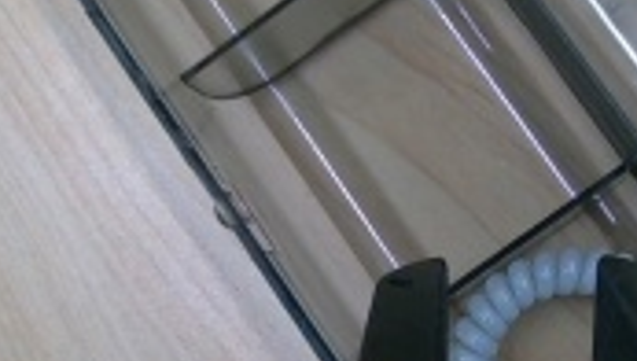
Less than 100 millimeters between the lens and the point at 112,9? Return a boolean. Answer: false
What's the depth of the point at 392,46 in this frame? (in millimetres) Leave out the unit. Answer: 169
ok so the point at 579,222 and the point at 152,27, which one is further away from the camera in this shot Answer: point at 152,27
the depth at the point at 344,141? (in millimetres) Leave out the unit. Answer: 169
Please determine how far apart the point at 9,90 and the point at 152,27 are. (in millimetres) Leave out the unit. Answer: 35
Less than 400 millimeters from the camera: is that where the point at 42,329 is? Return a boolean. Answer: true
What's the straight distance from the point at 579,222 over to the point at 344,141? (in millimetres) Leave out the unit. Answer: 51
